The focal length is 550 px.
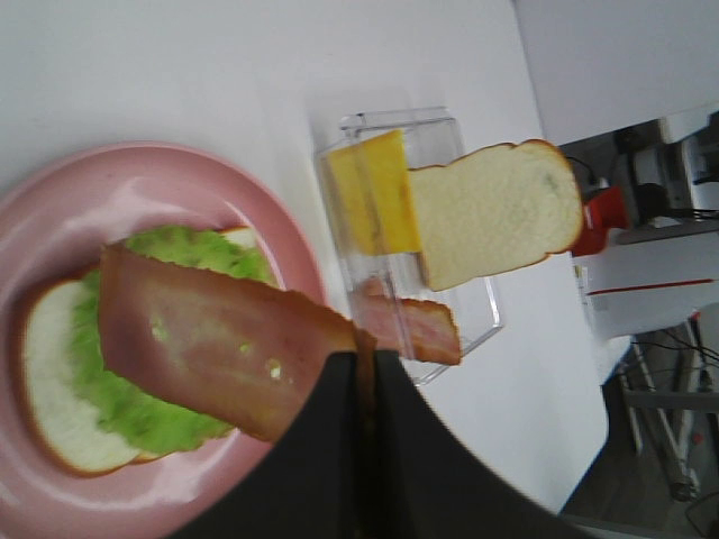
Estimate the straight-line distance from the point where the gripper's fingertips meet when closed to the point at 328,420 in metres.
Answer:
0.03

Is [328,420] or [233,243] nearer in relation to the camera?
[328,420]

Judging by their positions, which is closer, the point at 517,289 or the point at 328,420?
the point at 328,420

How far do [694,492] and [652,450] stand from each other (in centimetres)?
55.0

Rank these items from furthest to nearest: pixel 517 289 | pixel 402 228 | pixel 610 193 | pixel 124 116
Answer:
pixel 610 193, pixel 517 289, pixel 402 228, pixel 124 116

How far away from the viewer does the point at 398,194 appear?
14.15 inches

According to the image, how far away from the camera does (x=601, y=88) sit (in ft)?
2.18

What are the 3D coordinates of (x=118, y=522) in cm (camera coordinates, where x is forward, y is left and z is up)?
(27.2, 11.6, -13.5)

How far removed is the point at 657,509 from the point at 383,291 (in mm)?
3401

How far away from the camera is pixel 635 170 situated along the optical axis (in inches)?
125.01

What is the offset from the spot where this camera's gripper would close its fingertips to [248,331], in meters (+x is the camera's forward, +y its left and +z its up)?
(0.021, 0.028, 0.010)

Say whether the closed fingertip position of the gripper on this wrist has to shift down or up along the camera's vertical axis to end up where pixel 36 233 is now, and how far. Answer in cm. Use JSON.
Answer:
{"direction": "up", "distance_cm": 3.7}

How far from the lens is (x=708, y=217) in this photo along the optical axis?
72.41 inches

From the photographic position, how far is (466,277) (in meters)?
0.46

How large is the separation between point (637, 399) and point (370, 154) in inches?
117.37

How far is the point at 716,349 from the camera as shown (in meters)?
3.44

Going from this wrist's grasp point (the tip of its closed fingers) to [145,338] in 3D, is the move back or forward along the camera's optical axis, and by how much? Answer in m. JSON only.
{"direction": "forward", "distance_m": 0.019}

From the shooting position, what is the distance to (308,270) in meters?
0.35

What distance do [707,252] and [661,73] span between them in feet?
4.34

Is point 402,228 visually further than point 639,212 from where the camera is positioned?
No

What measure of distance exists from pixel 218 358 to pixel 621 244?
6.474 feet

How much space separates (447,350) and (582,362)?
429 mm

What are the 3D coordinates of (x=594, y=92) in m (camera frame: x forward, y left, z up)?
(0.670, -0.284, 0.183)

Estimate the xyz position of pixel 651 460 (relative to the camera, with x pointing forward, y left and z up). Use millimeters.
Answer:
(3048, -1599, -1177)

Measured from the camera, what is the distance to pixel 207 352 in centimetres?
14.0

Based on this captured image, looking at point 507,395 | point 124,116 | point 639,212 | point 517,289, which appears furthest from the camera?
point 639,212

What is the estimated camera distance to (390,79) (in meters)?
0.50
